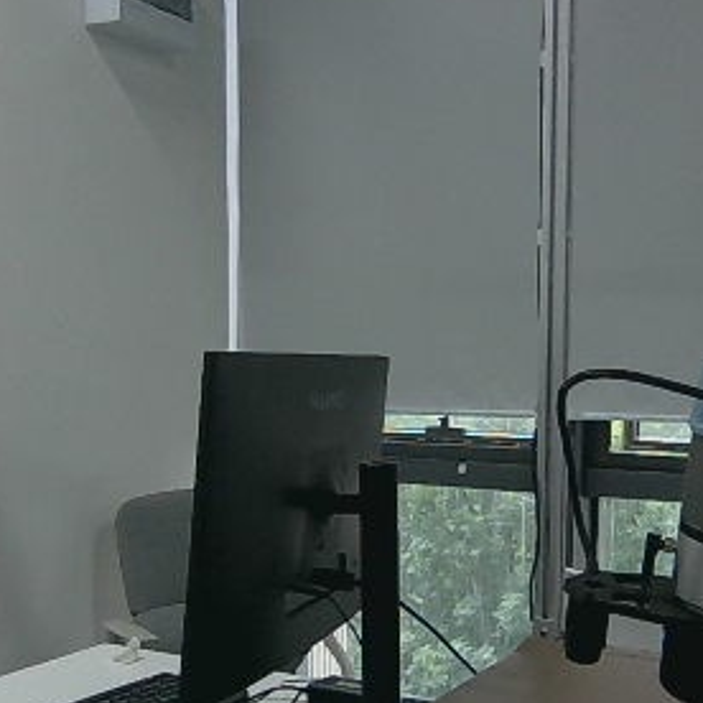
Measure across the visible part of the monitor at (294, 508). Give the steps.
Physical span ≈ 32.0 cm
Endpoints: (290, 669), (299, 356)
Span in the image = sqrt((299 - 290)^2 + (669 - 356)^2) = 313 px
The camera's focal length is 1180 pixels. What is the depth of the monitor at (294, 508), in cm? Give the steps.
Distance from the camera = focal length * physical span / span in the image = 1180 * 32.0 / 313 = 120.6 cm
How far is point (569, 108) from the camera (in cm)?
143.6
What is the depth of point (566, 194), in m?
1.449
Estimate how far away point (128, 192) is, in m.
2.632
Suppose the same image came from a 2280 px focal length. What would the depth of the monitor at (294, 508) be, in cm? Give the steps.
Distance from the camera = focal length * physical span / span in the image = 2280 * 32.0 / 313 = 233.1 cm
